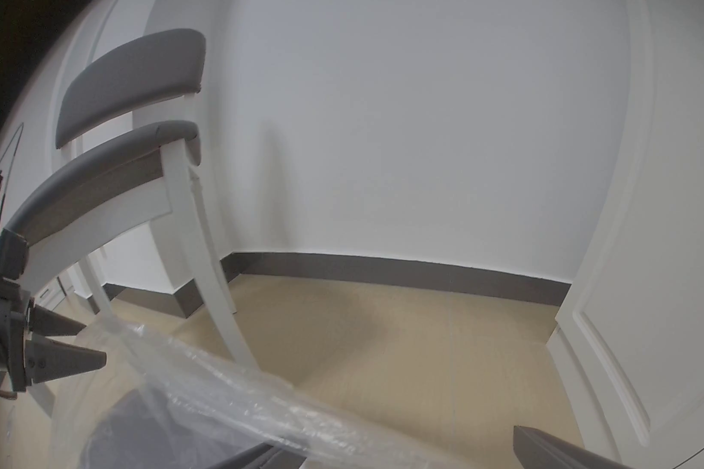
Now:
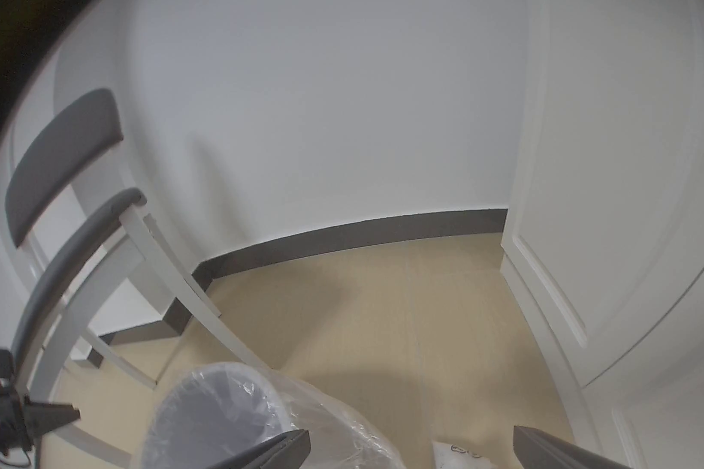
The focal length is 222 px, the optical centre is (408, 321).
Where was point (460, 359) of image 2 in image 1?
[498, 437]
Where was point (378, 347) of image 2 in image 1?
[407, 402]
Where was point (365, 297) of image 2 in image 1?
[400, 341]
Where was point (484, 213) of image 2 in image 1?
[541, 283]
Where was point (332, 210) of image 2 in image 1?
[385, 241]
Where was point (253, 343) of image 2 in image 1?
[262, 355]
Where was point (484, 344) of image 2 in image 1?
[526, 424]
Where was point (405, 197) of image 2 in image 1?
[463, 247]
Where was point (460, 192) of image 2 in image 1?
[519, 255]
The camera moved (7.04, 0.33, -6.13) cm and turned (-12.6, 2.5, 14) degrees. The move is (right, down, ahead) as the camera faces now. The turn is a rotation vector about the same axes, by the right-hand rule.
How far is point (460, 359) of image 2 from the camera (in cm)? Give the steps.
In image 1: (498, 437)
Lens distortion: too large to triangulate
Depth ≈ 44.8 cm
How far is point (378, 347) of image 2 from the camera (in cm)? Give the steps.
In image 1: (407, 402)
Lens distortion: small
With the camera's turn undone = (407, 402) rotated by (12.6, -2.5, -14) degrees = (411, 350)
Parallax in x = 411 - 378 = 33 px
Pixels from centre = 411 - 408 = 3 px
Depth = (focal length × move right - pixels from centre × move ahead) / parallax = (222 × 7.04 - 3 × (-6.13)) / 33 = (1562.88 - (-18.39)) / 33 = 1581.27 / 33 = 47.9 cm
